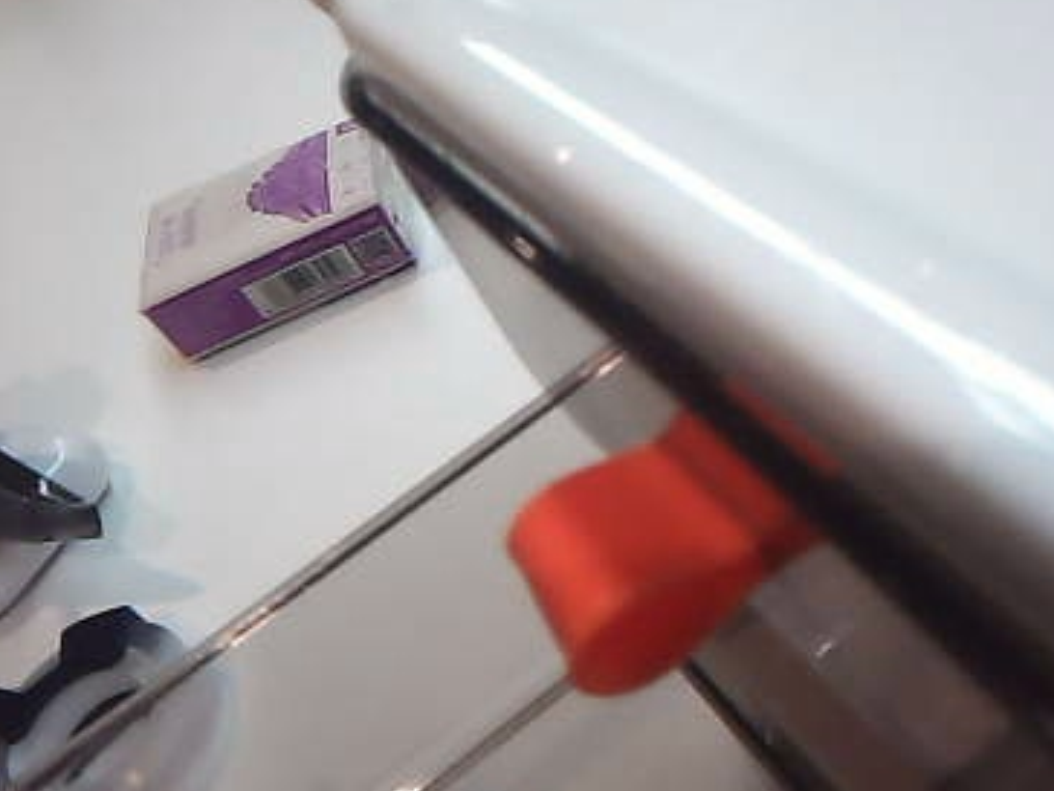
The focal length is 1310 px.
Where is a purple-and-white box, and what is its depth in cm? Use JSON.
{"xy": [279, 244], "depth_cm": 36.7}
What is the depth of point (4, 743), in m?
0.28
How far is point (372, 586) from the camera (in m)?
0.30
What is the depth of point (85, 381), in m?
0.41
